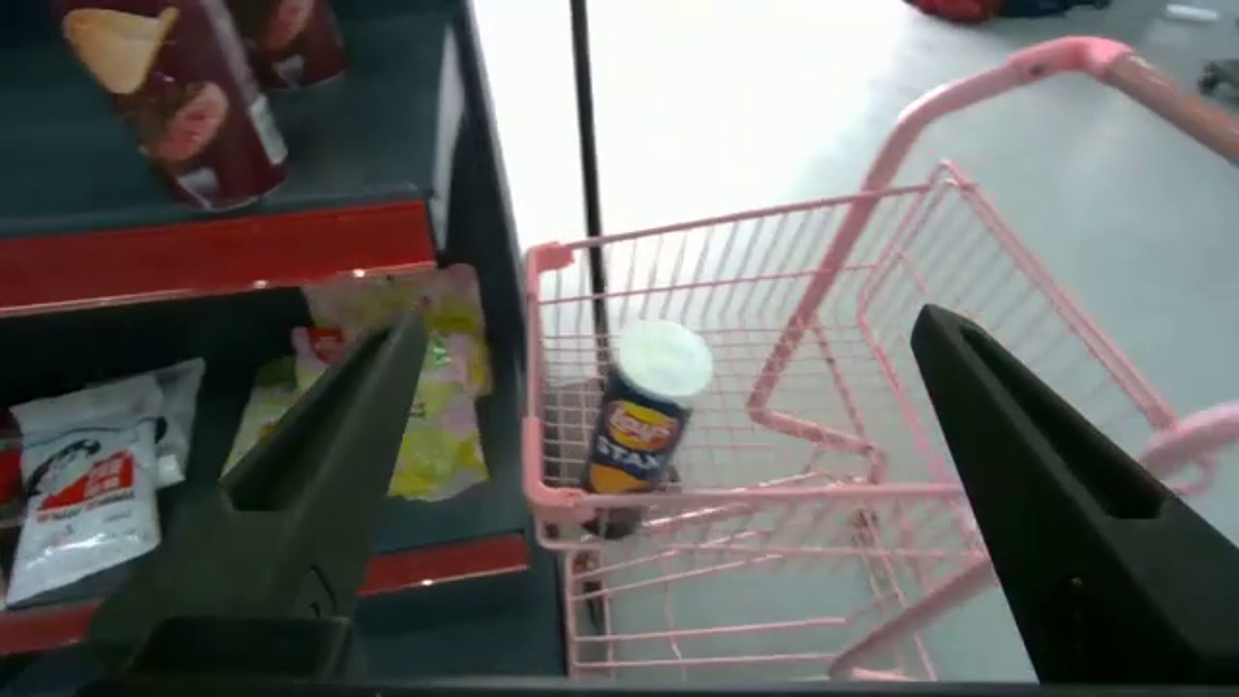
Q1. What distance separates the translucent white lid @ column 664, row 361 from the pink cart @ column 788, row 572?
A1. Around 86.5 cm, point to point.

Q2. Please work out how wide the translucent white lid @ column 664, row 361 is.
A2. I'd put it at 6.4 cm.

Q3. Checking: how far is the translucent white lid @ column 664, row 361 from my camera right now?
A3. Looks like 41.9 cm.

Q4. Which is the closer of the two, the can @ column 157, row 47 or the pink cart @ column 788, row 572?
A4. The can is the nearer one.

